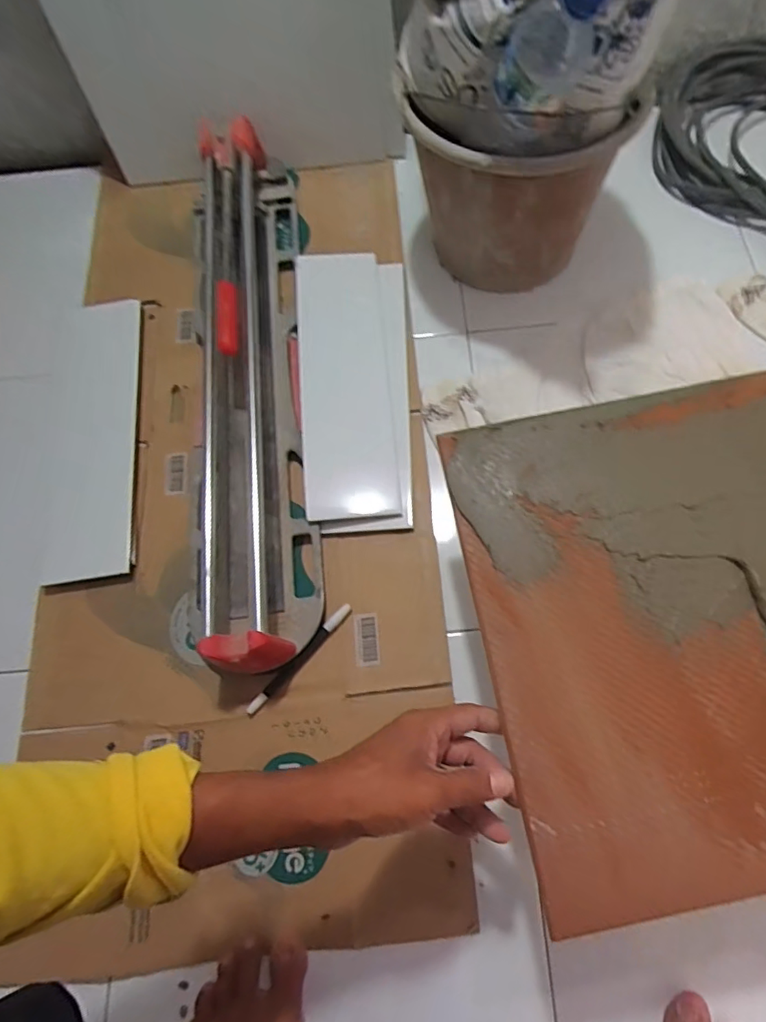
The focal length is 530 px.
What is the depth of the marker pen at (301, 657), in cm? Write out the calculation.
Edge pixels: (350, 605), (247, 715)
True size across the view ≈ 16.0 cm
Apparent size = √((350 - 247)² + (715 - 605)²) = 151 px
Distance from the camera = focal length × true size / apparent size = 530 × 16.0 / 151 = 56.2 cm
